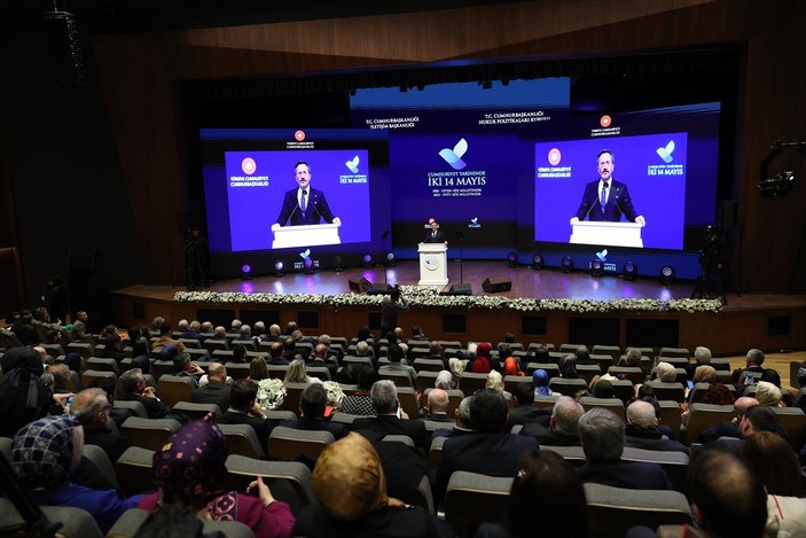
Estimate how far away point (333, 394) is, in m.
5.016
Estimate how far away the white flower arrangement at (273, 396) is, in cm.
500.8
